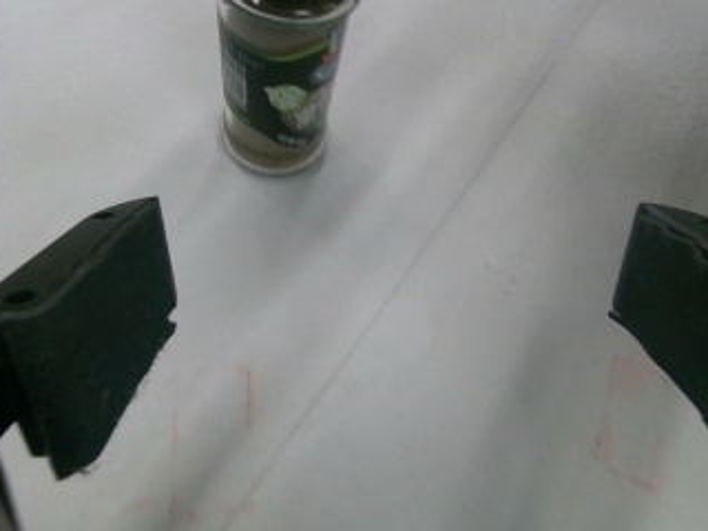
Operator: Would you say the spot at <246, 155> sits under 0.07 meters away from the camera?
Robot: nope
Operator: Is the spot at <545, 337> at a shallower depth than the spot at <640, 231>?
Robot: nope
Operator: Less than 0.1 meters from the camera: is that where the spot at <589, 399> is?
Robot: nope
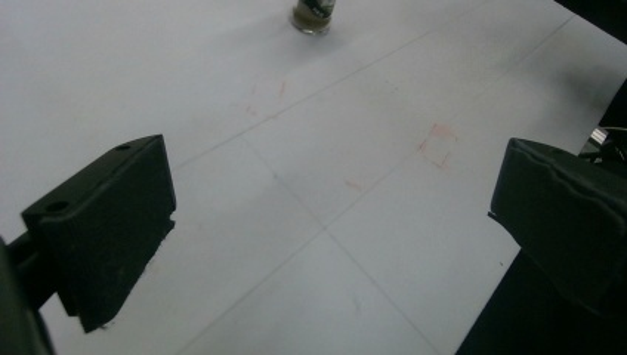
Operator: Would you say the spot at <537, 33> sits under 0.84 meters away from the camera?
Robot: yep
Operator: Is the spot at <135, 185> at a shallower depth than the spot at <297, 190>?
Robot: yep
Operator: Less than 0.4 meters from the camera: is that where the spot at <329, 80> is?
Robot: yep
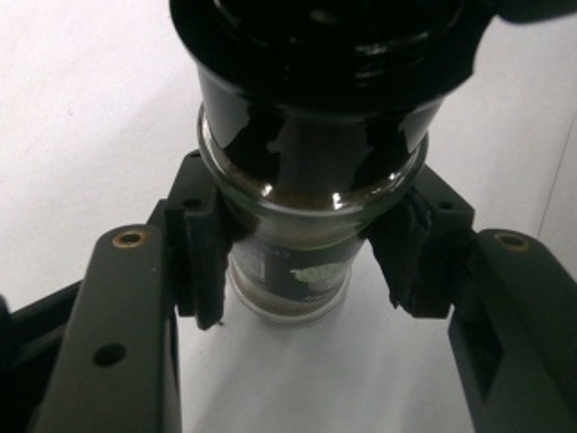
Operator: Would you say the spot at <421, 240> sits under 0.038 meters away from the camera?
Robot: nope
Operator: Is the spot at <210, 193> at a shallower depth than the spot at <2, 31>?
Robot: yep
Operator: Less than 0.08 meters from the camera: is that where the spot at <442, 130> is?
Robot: nope
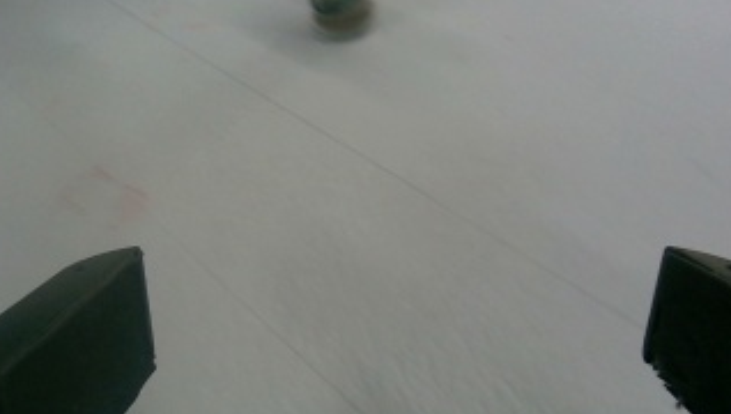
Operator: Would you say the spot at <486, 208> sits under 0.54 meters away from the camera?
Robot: yep
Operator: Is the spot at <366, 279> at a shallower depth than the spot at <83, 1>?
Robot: yep
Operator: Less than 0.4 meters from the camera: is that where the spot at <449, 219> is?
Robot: yep
